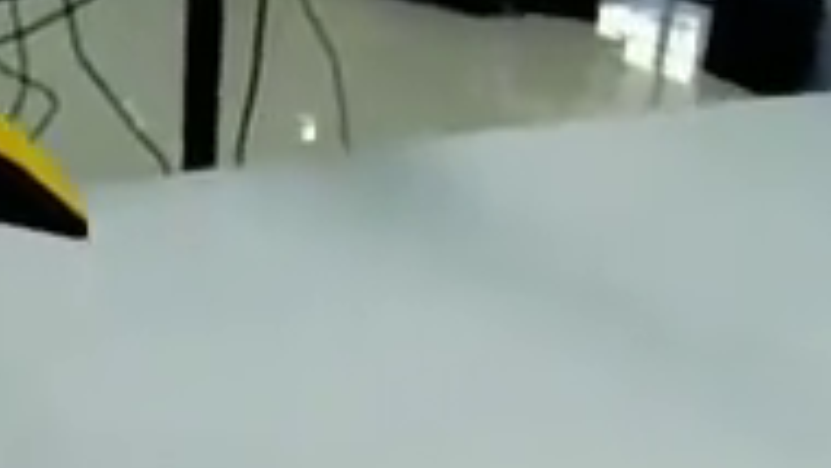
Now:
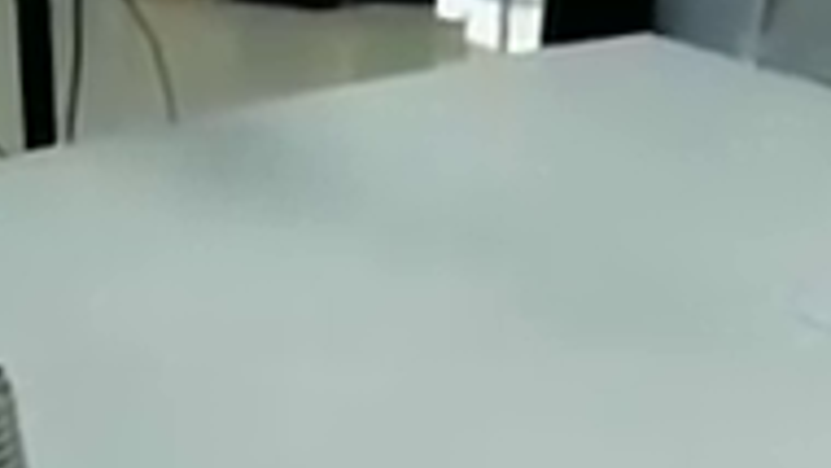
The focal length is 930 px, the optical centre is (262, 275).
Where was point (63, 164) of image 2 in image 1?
[223, 190]
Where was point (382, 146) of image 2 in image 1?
[568, 202]
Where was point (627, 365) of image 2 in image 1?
out of view
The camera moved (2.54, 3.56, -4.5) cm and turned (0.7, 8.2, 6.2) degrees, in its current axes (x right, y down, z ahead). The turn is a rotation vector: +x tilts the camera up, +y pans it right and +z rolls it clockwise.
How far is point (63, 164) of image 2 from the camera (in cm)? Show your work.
Same point in image 1: (223, 190)
Lens distortion: small
Corrected for the turn = (223, 190) rotated by (-0.7, -8.2, -6.2) degrees = (80, 212)
Shift in y = 212 - 164 = 48 px
Pixels from centre = 212 - 275 = -63 px
Depth = (focal length · move down - pixels from centre · move ahead) / shift = (930 · 3.56 - (-63) · (-4.5)) / 48 = (3310.8 - 283.5) / 48 = 3027.3 / 48 = 63.1 cm
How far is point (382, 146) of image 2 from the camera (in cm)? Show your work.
Same point in image 1: (568, 202)
Lens distortion: too large to triangulate
Depth by eye ≈ 68.0 cm
